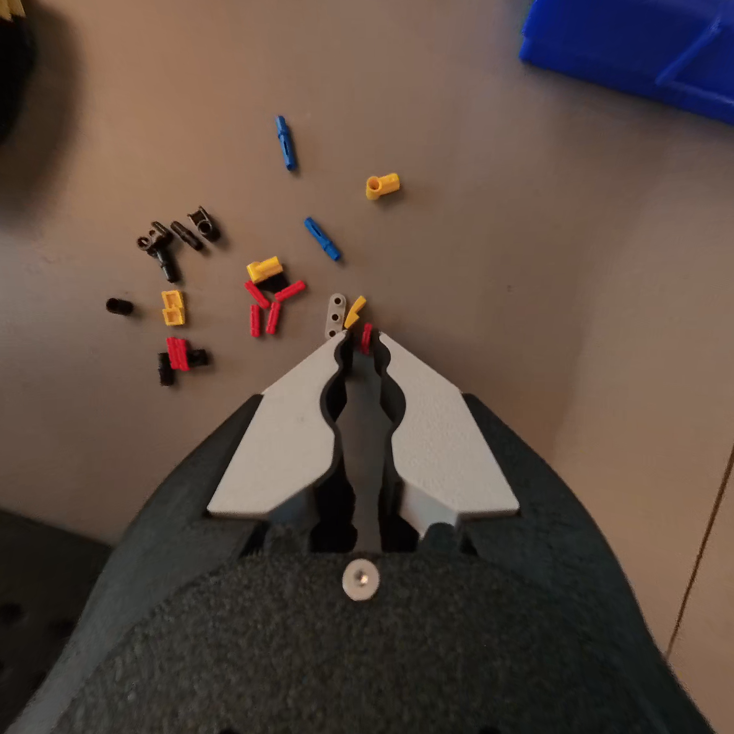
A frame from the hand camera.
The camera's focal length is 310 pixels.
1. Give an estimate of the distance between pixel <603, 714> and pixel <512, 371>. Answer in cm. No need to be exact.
Around 13 centimeters.
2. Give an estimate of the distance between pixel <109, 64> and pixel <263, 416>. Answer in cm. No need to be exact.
Around 20 centimeters.
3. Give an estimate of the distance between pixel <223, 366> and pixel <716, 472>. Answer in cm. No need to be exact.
Around 26 centimeters.
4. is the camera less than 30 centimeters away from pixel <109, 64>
yes
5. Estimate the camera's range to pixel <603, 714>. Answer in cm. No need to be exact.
4 centimeters.
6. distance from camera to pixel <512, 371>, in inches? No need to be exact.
Pixel <512, 371> sits about 6 inches away.
